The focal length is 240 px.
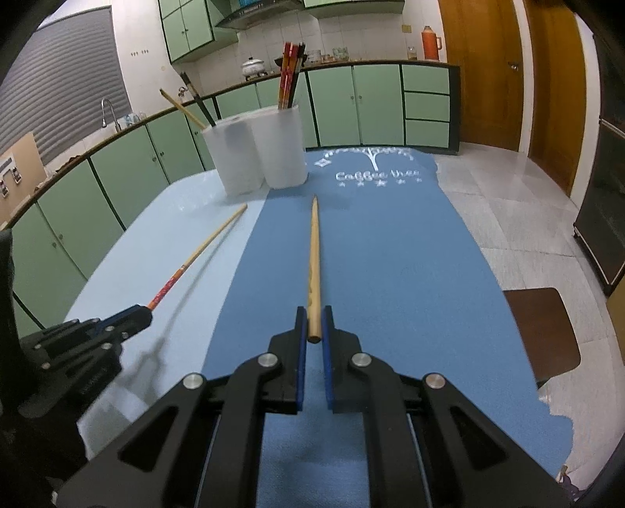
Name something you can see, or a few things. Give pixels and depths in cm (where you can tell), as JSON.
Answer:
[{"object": "plain wooden chopstick", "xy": [314, 254]}, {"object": "dark blue mat", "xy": [391, 274], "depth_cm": 20.1}, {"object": "brown chair seat", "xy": [543, 328]}]

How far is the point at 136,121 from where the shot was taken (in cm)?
145.6

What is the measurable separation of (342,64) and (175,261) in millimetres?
1862

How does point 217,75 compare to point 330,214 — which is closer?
point 330,214

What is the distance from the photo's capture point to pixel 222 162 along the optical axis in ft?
1.094

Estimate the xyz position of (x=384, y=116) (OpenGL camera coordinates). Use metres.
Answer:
(0.558, 1.089, -1.587)

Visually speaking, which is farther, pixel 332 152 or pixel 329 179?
pixel 332 152

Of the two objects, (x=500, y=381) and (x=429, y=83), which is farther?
(x=429, y=83)

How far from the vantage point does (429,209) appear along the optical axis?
26.2 centimetres

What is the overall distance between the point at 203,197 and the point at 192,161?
1676 mm

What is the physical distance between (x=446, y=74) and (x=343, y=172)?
5.622 ft

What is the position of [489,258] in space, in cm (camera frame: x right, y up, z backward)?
(73.9, -1.2, -81.1)

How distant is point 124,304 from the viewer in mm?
224

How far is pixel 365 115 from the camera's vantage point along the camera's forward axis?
162.6 centimetres

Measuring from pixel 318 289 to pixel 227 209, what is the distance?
0.255 m

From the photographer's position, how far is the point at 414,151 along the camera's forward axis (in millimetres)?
423

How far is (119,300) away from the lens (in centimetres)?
23.1

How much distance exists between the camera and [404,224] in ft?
0.816
